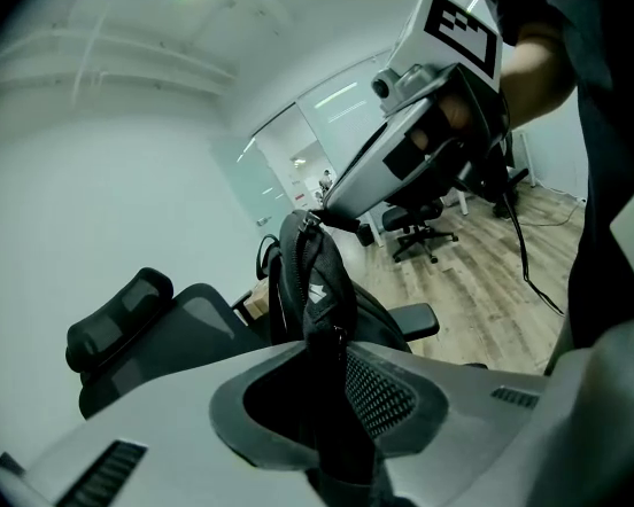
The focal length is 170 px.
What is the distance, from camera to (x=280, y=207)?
9.291ft

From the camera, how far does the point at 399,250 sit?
5.980ft

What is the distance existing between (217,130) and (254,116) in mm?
650

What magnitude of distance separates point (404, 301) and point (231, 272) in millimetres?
1728

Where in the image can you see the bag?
[303, 267]

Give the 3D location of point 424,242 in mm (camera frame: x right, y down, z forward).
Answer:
(1127, -119, 1648)

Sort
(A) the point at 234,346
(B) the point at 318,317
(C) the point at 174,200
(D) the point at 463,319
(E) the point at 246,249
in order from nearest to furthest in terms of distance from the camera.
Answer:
1. (B) the point at 318,317
2. (A) the point at 234,346
3. (D) the point at 463,319
4. (C) the point at 174,200
5. (E) the point at 246,249

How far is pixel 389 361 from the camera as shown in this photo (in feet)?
0.240

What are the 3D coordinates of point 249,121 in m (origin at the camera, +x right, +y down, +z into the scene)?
(-1.151, -2.252, 2.456)

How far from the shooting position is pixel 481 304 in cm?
85.9

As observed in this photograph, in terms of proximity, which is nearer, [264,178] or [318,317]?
[318,317]

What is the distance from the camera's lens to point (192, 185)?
1.666 m

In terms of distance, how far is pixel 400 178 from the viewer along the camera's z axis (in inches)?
4.48

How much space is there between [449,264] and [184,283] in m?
2.357

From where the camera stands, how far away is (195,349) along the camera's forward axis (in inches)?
14.84

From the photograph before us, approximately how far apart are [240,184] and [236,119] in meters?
1.371

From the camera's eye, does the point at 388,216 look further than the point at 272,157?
No

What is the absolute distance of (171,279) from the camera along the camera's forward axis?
1.214m
